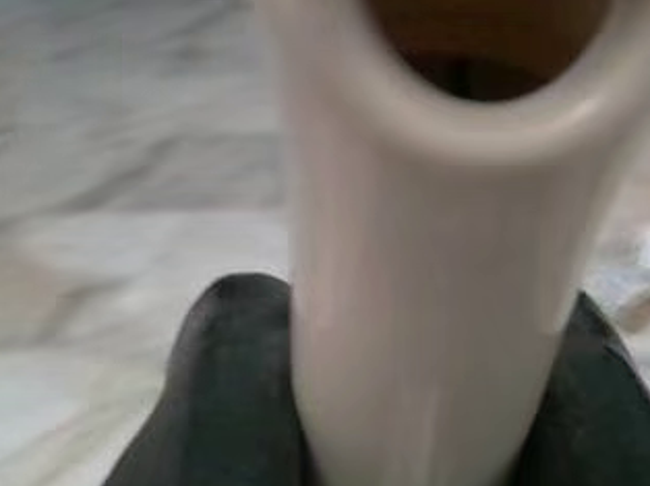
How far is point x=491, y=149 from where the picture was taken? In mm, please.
It's 65mm away.
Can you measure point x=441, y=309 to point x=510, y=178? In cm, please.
About 1.2cm, straight-line.
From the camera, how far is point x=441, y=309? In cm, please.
Point x=441, y=309 sits about 6.1cm away.
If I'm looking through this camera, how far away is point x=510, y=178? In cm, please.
Roughly 6.6cm.
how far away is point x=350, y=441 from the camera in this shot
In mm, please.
68mm from the camera.
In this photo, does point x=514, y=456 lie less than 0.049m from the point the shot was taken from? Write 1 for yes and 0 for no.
0
